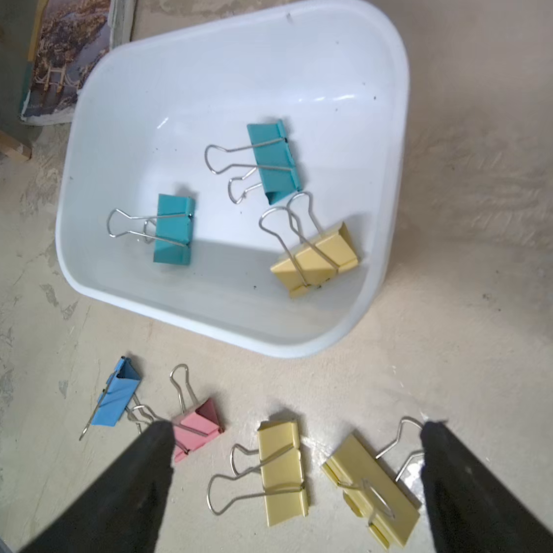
Q: need to line the fingers up with the small teal metal binder clip at (280, 183), which way, left or right?
A: left
Q: to reach the yellow binder clip at (323, 257) do the jaws go right? Reply YES or NO.
A: YES
Q: After a 8 centimetres push forward along its pointing axis, is the end effector still shy of the yellow binder clip at (323, 257)? Reply YES or NO.
A: YES
Q: How far past the fingertips, in the pointing direction, is the small teal metal binder clip at (280, 183)? Use centimetres. Round it.
A: 16
